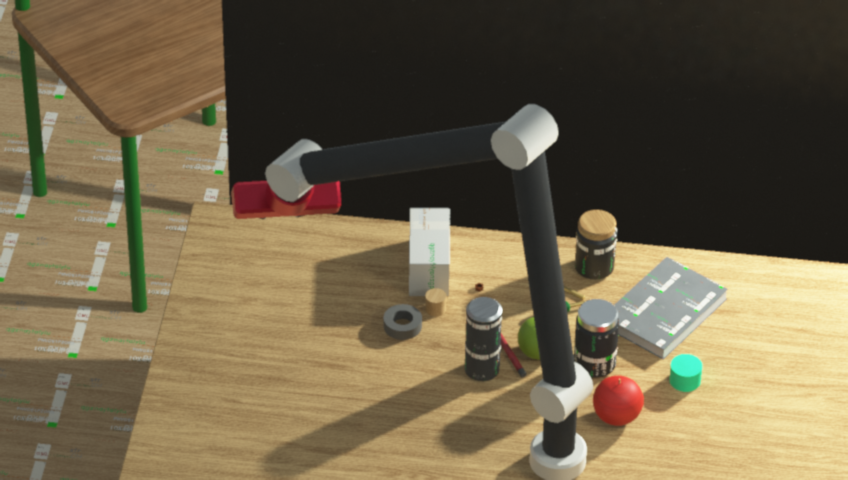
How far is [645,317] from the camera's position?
16.325ft

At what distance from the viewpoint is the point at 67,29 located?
5906mm

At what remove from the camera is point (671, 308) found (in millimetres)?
4991

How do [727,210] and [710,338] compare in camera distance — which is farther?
[727,210]

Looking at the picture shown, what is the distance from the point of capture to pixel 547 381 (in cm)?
464.6

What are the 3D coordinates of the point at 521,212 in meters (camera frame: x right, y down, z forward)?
(0.134, -0.038, 4.472)

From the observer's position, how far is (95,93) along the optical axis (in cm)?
577.7

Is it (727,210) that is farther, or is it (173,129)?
(173,129)

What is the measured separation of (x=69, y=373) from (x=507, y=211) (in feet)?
2.965

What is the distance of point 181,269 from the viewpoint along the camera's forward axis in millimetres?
5073

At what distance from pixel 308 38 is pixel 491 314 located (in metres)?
0.767

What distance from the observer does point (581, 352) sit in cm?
487.9

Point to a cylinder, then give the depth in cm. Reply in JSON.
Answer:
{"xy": [435, 302], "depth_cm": 498.4}

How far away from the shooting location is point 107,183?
6.288 meters

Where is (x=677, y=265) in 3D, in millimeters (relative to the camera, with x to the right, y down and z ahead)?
(394, 40, 5061)

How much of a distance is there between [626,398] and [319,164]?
59.5 cm

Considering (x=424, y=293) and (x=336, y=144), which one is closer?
(x=424, y=293)

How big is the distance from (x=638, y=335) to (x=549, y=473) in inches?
12.53
